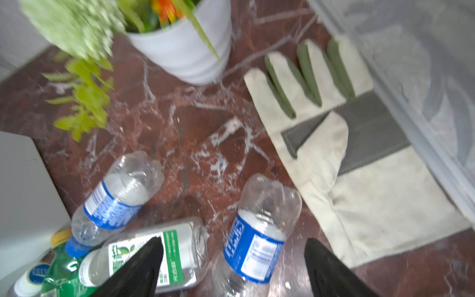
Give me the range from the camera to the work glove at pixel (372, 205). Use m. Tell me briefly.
Around 0.188 meters.
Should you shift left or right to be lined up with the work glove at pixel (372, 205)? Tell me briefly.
Hmm, right.
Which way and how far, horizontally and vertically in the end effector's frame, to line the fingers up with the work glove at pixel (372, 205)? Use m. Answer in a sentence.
Go 0.162 meters to the right and 0.050 meters down.
